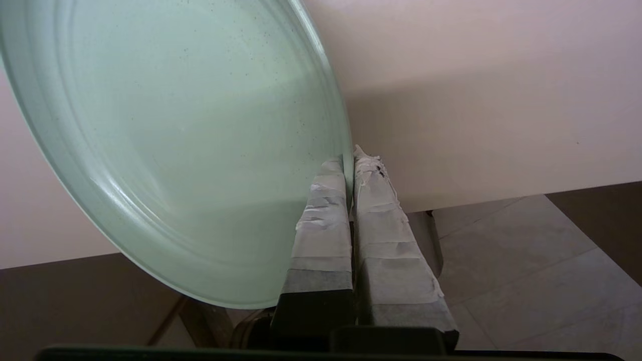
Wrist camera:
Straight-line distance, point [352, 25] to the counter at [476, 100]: 82 mm.
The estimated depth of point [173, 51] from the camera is 163 mm.
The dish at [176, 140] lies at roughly 192 mm from the camera.
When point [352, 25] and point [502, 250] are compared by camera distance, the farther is point [502, 250].
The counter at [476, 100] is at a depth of 185 mm.
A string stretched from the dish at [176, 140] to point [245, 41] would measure 79 mm.
